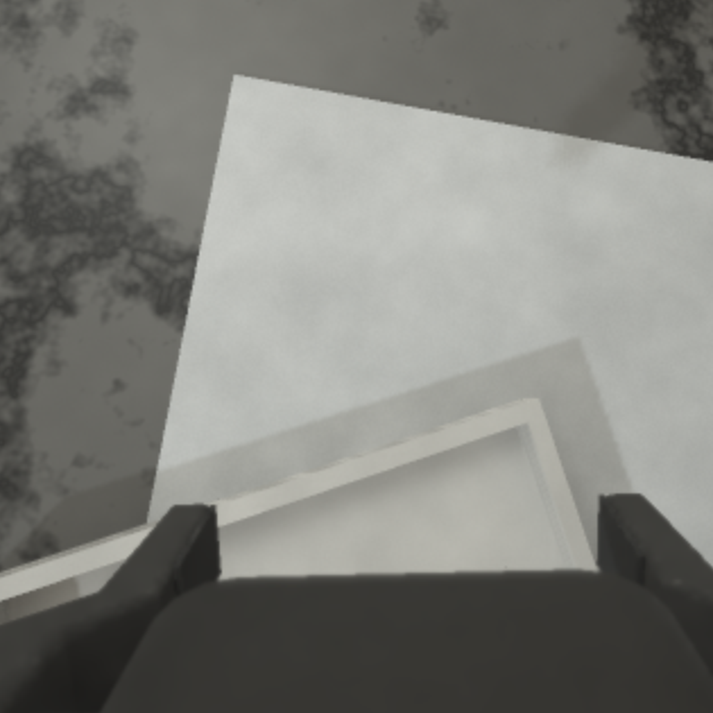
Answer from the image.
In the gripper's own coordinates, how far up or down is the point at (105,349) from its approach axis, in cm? up by 1.2
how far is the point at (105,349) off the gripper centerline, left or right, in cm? left by 9.7
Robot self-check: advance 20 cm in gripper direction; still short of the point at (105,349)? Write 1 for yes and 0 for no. 0
